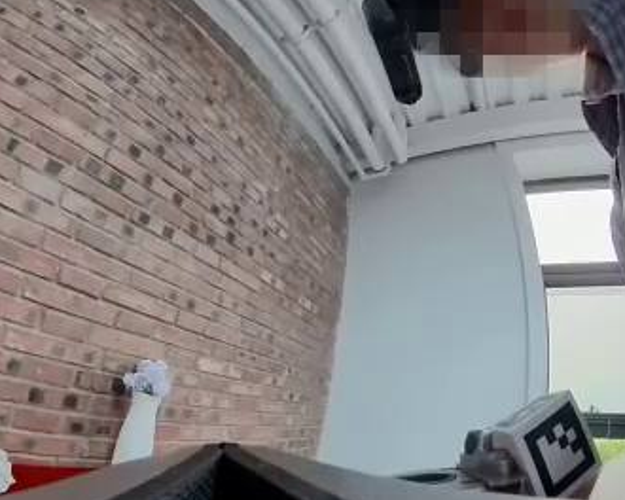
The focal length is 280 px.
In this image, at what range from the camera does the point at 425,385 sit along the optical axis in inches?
56.93

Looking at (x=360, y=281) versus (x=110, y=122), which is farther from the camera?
(x=360, y=281)

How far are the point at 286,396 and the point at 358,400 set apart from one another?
0.52m

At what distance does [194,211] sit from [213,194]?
119 mm

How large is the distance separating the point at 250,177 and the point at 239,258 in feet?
1.19

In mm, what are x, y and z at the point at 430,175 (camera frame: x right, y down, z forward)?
(799, -505, 2011)

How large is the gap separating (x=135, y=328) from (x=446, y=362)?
1490mm

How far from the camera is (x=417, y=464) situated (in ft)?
4.09

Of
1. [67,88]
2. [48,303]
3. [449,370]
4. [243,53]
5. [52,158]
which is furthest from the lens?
[449,370]

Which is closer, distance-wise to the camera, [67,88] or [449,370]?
[67,88]

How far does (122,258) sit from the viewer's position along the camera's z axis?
0.63m

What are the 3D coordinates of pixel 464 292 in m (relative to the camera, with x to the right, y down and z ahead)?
(0.845, 0.205, 1.594)

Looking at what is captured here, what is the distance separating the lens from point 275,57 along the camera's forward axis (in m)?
1.33

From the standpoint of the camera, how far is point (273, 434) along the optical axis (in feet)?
3.62

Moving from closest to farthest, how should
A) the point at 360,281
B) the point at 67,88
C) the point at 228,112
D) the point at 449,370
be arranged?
the point at 67,88 → the point at 228,112 → the point at 449,370 → the point at 360,281

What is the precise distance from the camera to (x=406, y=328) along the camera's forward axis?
163.3 centimetres

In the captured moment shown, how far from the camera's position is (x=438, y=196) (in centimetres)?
192.3

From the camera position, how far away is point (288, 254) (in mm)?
1357

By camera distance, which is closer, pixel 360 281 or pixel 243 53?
pixel 243 53

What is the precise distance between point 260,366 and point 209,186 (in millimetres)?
718

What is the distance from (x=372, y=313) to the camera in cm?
175.2

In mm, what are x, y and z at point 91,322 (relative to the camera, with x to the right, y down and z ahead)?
(-512, 159, 522)

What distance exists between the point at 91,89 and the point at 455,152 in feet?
6.85
